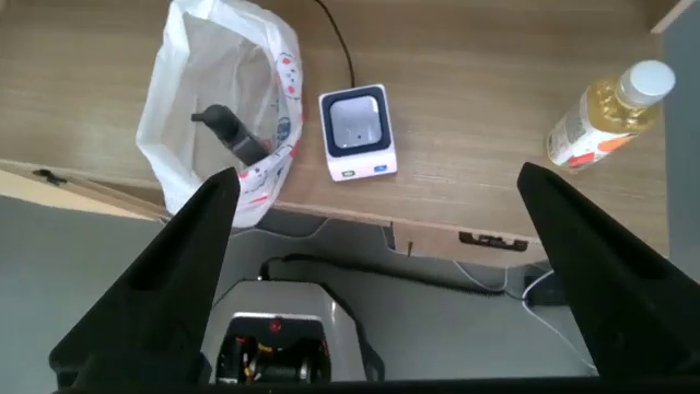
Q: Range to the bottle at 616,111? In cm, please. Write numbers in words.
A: thirty-six centimetres
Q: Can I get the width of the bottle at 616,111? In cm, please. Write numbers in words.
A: seven centimetres
